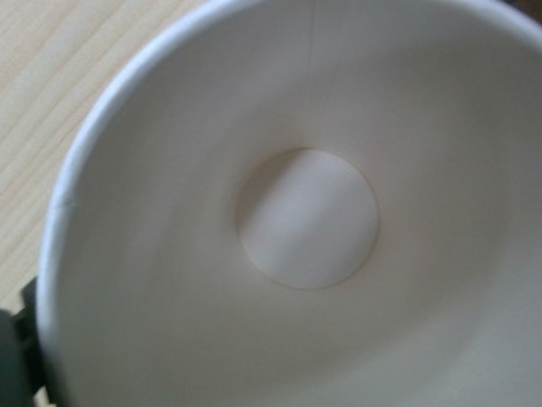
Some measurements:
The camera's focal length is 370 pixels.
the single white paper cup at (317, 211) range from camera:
14.9 cm
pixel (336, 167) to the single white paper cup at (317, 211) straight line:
1.9 cm
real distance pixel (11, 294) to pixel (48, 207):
4.5 cm
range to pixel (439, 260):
8.7 cm
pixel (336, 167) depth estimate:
14.6 cm
